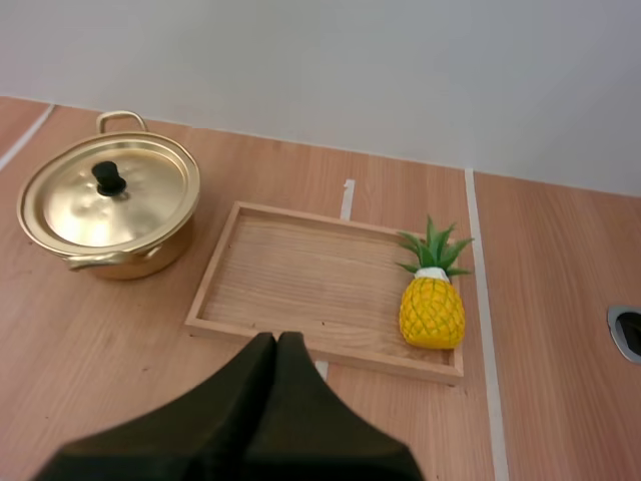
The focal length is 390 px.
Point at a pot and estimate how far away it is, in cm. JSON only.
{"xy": [110, 205], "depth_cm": 37.4}
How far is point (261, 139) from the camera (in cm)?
56.2
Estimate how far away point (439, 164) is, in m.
0.56
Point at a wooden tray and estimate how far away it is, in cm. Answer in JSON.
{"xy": [316, 276], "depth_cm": 42.3}
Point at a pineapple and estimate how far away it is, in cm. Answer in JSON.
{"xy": [431, 316], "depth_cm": 34.3}
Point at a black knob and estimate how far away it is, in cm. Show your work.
Pixel: (112, 184)
Opposite edges: (100, 162), (116, 194)
Size in pixels = √((116 − 100)² + (194 − 162)²) = 36 px
True size ≈ 3.3 cm
Distance = focal length × true size / size in pixels = 390 × 3.3 / 36 = 35.8 cm
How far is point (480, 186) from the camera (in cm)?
53.6
